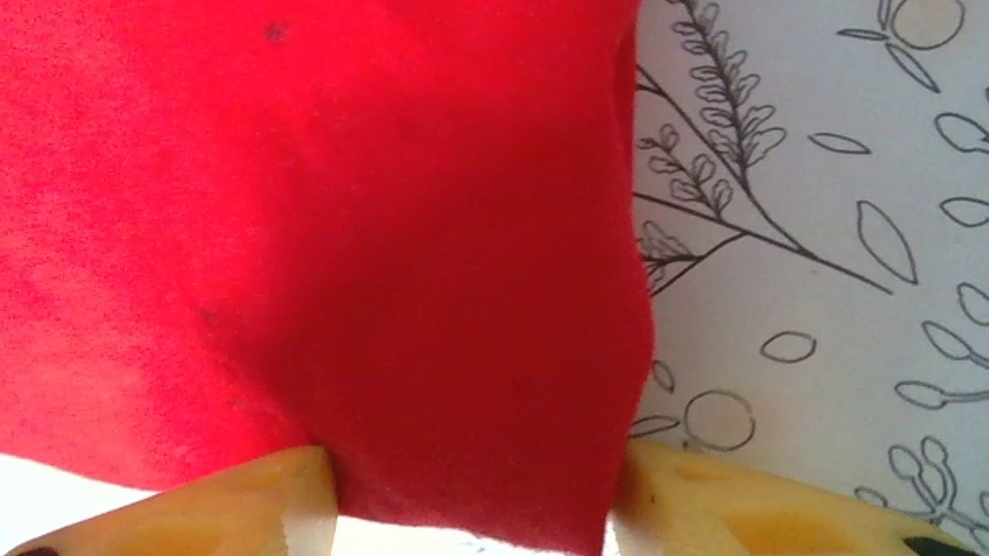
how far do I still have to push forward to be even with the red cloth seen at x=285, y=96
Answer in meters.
0.020 m

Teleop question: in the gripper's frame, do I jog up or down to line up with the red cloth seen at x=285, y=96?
Up

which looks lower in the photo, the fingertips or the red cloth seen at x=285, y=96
The fingertips

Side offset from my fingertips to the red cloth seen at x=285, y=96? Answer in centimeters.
Left by 2.7 cm

